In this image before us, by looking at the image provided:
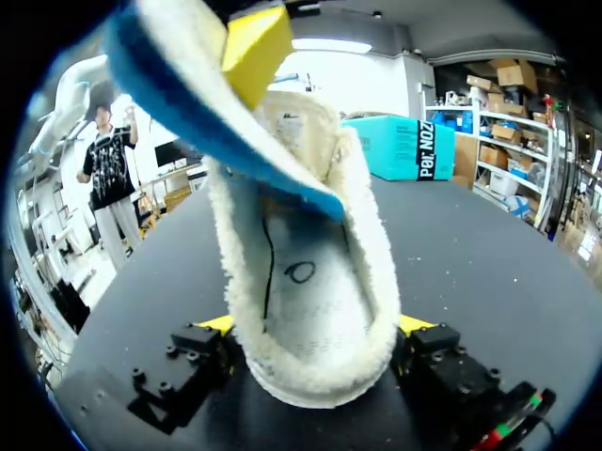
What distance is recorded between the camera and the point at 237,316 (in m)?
0.068

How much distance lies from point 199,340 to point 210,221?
0.254 m

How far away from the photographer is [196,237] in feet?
0.753

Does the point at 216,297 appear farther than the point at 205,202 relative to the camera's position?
No

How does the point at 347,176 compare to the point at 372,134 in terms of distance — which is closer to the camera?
the point at 347,176

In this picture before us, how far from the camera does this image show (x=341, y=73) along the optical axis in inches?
99.47

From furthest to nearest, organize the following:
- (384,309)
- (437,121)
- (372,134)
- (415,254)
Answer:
(437,121) > (372,134) > (415,254) > (384,309)

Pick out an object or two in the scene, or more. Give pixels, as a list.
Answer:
- insole (189, 104)

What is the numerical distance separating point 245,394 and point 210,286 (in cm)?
9.9

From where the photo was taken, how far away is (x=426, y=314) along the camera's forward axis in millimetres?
108

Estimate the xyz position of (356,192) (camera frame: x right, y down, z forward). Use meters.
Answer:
(0.021, -0.024, 0.097)

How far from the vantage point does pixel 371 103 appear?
2.895 meters

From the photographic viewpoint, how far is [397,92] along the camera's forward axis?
2.838 metres

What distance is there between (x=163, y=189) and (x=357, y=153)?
3.644 metres

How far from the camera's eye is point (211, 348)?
0.057m

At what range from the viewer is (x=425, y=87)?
99.10 inches

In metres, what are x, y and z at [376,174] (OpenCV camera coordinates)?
(0.149, -0.157, 0.435)

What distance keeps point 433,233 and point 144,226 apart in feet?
9.856
